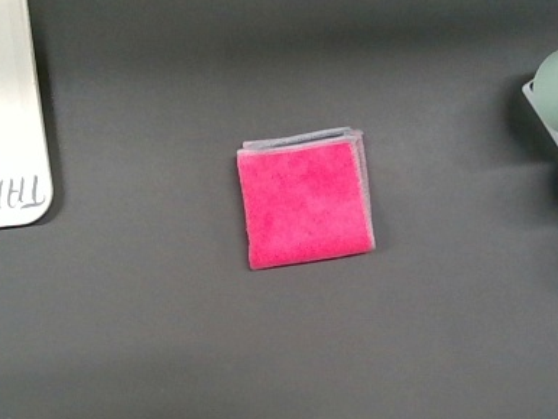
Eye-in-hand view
how far away is the pink cloth at pixel (305, 202) from the camera in this shot 53.3 cm
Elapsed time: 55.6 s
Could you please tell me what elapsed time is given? 55.6 seconds
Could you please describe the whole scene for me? A folded, bright pink cloth with greyish edging lies near the middle of a plain dark grey surface. At the left edge is part of a pale, flat object with a rounded corner and some dark lettering. At the right edge, a pale green rounded object is only partly in view.
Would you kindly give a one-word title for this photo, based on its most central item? Cloth
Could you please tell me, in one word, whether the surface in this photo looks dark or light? Dark
